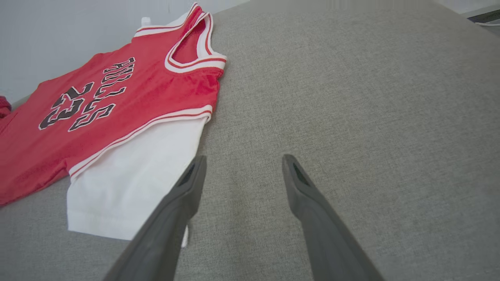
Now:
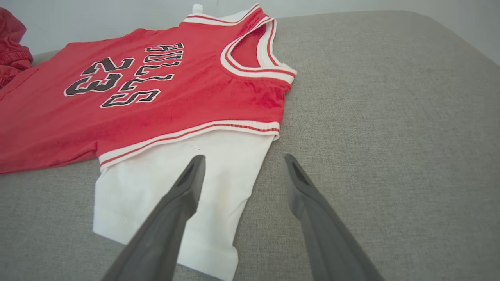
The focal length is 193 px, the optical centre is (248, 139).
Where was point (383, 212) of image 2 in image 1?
[305, 159]
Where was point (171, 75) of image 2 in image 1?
[123, 88]
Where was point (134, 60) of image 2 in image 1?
[94, 83]
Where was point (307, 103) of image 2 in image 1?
[239, 82]
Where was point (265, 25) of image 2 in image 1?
[203, 21]
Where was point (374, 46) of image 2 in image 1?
[302, 14]
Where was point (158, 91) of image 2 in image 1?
[113, 105]
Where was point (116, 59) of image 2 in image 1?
[79, 86]
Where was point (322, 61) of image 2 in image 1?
[254, 41]
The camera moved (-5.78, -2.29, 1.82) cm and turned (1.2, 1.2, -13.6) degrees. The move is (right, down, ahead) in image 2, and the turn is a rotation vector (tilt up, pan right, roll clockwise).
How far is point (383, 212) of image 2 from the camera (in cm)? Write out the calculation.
In image 1: (305, 159)
Lens distortion: small
Without the rotation = (305, 159) rotated by (-1.2, -1.2, 13.6) degrees = (294, 175)
Parallax in x = 294 − 383 = -89 px
Pixels from centre = 294 − 248 = 46 px
Depth = (focal length × move right − pixels from centre × move ahead) ÷ parallax = (193 × (-5.78) − 46 × 1.82) ÷ (-89) = (-1115.54 − 83.72) ÷ (-89) = -1199.26 ÷ (-89) = 13.5 cm
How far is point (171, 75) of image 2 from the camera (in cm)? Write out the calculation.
In image 1: (123, 88)
Lens distortion: small
Without the rotation = (123, 88) rotated by (-1.2, -1.2, 13.6) degrees = (133, 63)
Parallax in x = 133 − 171 = -38 px
Pixels from centre = 133 − 248 = -115 px
Depth = (focal length × move right − pixels from centre × move ahead) ÷ parallax = (193 × (-5.78) − (-115) × 1.82) ÷ (-38) = (-1115.54 − (-209.3)) ÷ (-38) = -906.24 ÷ (-38) = 23.8 cm
